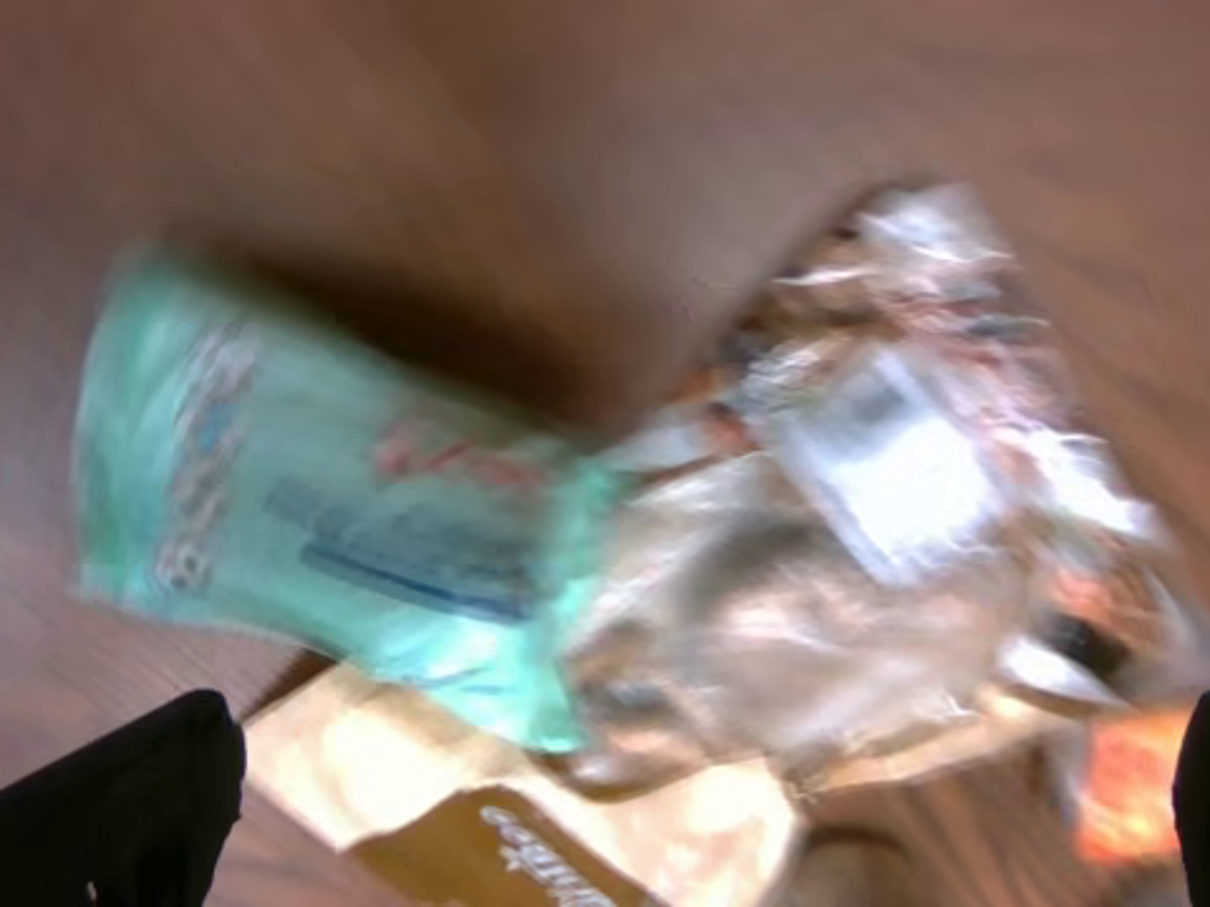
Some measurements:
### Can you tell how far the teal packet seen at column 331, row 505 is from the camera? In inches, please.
The teal packet seen at column 331, row 505 has a depth from the camera of 6.6 inches.

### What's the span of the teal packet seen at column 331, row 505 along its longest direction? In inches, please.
At full length, the teal packet seen at column 331, row 505 measures close to 4.6 inches.

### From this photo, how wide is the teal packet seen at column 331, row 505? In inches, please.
The teal packet seen at column 331, row 505 measures 2.5 inches across.

